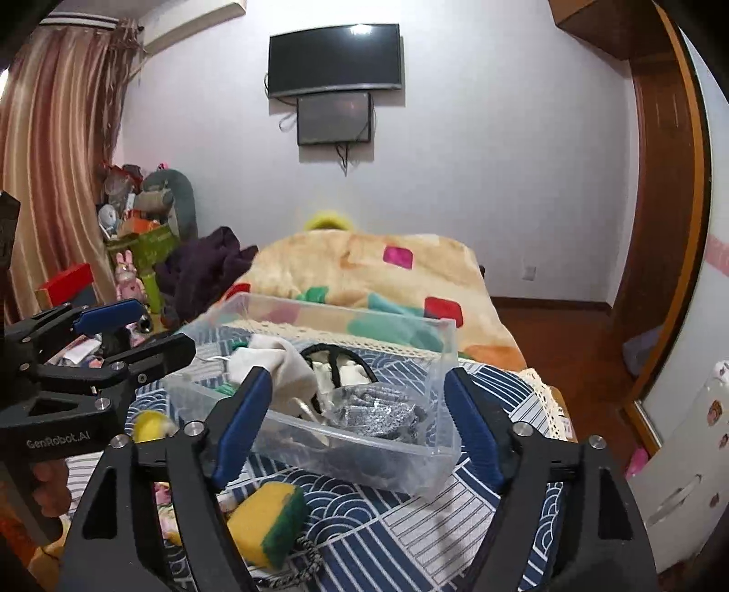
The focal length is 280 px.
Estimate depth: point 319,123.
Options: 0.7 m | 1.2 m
1.2 m
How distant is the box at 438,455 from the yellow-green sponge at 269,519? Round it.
0.1 m.
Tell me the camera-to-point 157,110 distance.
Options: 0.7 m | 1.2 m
1.2 m
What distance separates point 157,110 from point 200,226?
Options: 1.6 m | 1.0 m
1.0 m
